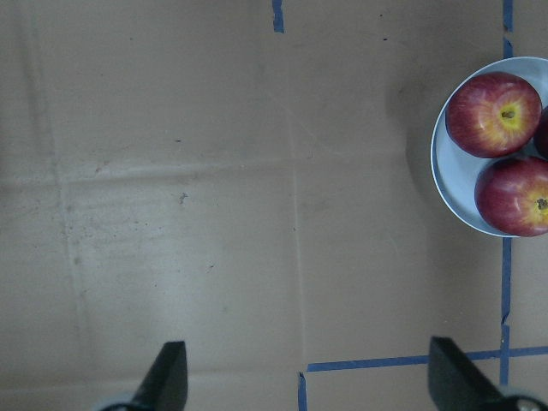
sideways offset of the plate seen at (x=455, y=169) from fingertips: Right: 177 mm.
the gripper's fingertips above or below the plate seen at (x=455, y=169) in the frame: Below.
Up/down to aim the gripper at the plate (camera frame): Up.
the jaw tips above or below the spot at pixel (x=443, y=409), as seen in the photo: Above.
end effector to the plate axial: 269 mm.
